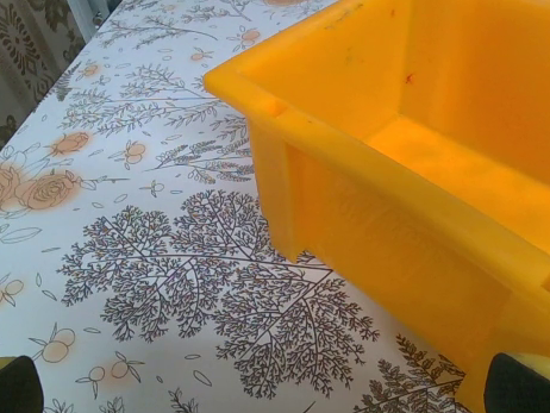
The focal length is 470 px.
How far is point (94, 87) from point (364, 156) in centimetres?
25.1

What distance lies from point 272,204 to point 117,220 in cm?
8.8

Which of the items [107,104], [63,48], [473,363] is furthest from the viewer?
[63,48]

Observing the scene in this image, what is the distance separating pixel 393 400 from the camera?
6.27 inches

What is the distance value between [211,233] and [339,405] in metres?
0.095

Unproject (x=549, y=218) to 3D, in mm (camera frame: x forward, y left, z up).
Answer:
(201, -116, -5)

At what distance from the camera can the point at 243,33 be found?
0.339 m

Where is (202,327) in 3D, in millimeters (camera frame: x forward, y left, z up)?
(184, 29, -49)

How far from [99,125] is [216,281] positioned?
145 mm

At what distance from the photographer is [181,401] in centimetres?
16.5

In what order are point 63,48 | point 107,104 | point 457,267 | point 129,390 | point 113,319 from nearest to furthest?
point 457,267, point 129,390, point 113,319, point 107,104, point 63,48

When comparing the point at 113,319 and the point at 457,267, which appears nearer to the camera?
the point at 457,267

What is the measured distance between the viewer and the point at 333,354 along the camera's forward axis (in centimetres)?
17.2

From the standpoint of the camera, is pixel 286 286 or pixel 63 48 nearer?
pixel 286 286

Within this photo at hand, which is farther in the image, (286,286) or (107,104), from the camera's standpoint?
(107,104)

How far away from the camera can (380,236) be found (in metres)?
0.146

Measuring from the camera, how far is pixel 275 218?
0.623ft

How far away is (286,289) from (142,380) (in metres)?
0.066

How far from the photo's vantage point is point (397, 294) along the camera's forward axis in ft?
0.538

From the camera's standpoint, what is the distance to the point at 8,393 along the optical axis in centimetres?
8.1

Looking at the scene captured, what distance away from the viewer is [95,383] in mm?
173

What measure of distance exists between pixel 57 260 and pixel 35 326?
3.5 centimetres

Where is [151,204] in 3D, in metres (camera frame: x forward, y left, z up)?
(0.233, 0.063, 0.001)
